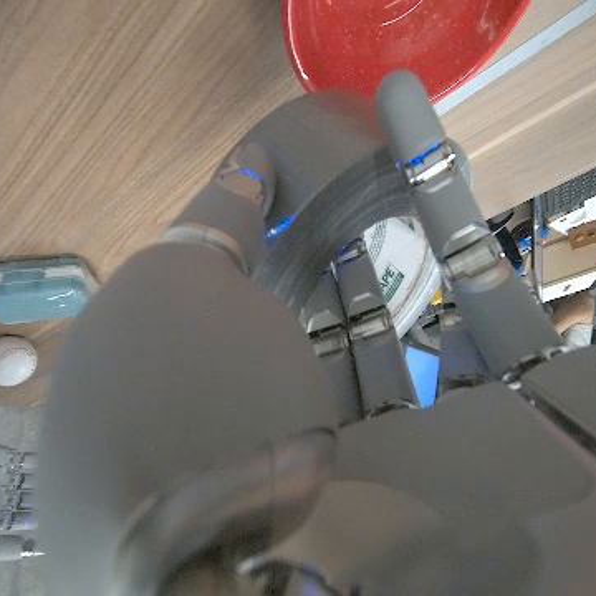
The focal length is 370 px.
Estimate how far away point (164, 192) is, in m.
0.390
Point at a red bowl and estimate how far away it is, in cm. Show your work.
Position in the image: (403, 38)
Opposite edges: (288, 51), (497, 51)
Size in the image = 497 - 288 = 209 px
Real size ≈ 14.3 cm
Distance from the camera = focal length * real size / size in the image = 370 * 14.3 / 209 = 25.3 cm
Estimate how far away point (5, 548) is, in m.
0.417
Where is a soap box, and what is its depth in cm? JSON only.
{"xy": [35, 285], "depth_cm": 42.1}
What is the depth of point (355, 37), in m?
0.270
